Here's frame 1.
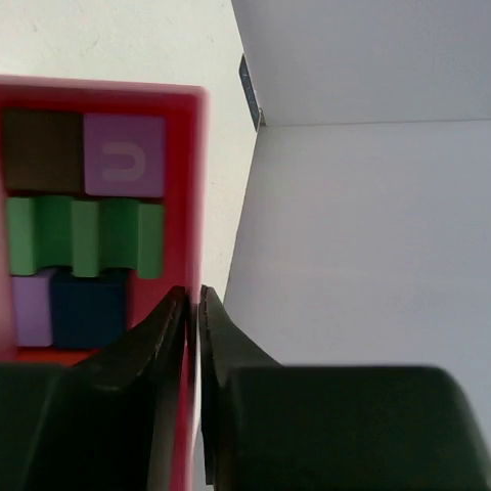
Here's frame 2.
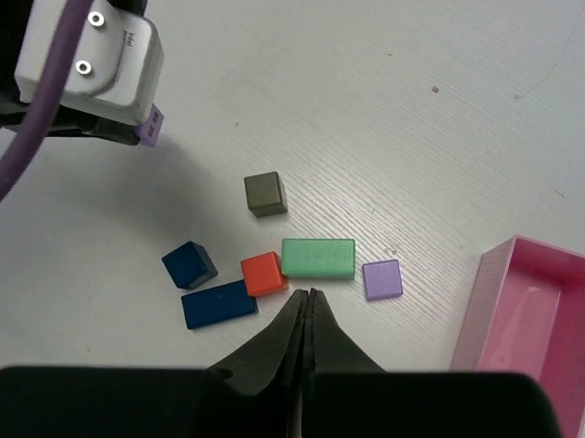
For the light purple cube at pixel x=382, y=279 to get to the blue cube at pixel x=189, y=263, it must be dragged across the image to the left.
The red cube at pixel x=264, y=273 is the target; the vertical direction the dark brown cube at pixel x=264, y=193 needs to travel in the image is down.
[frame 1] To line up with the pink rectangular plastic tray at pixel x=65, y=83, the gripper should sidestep left.
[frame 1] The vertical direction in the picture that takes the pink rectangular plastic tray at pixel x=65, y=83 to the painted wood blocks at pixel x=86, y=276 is down.
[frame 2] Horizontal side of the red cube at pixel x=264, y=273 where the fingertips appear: right
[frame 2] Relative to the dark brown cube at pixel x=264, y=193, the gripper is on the right.
